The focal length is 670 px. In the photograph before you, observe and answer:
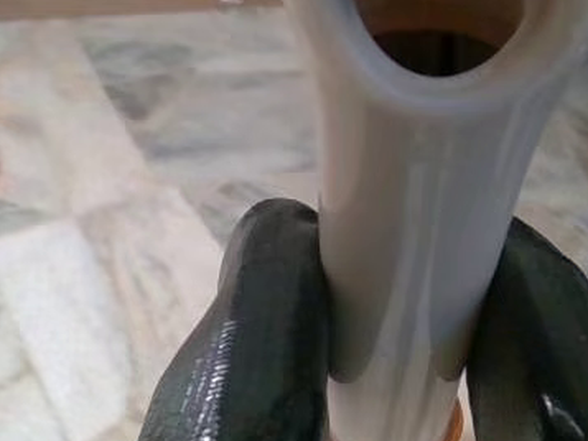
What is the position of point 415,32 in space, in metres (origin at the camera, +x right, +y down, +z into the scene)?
(0.012, -0.018, 0.063)

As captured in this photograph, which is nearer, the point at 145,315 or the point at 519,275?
the point at 519,275

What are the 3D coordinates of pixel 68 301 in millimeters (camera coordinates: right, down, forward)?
(-308, 112, 956)

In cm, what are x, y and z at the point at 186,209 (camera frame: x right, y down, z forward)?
(-16.8, -1.8, 109.0)

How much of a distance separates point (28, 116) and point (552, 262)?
1230 mm

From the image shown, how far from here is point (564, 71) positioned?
63mm

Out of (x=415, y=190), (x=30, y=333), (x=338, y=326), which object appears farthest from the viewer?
(x=30, y=333)

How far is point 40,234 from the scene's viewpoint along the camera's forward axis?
1026 millimetres

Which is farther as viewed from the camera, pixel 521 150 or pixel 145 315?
pixel 145 315

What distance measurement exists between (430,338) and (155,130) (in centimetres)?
117.1

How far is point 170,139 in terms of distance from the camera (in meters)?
1.196

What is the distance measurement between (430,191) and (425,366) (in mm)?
30

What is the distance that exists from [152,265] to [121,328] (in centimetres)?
11.2

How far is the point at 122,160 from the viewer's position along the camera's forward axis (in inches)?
45.22

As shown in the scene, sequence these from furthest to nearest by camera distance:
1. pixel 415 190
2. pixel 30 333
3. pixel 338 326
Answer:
pixel 30 333 → pixel 338 326 → pixel 415 190

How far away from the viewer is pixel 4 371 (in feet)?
2.903

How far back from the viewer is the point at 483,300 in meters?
0.080

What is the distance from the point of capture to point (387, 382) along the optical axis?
0.087 metres

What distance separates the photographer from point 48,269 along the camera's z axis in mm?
988

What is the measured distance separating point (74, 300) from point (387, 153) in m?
0.957

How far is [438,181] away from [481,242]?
0.012m

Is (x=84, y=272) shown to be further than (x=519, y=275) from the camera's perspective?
Yes

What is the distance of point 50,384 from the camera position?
0.878 m
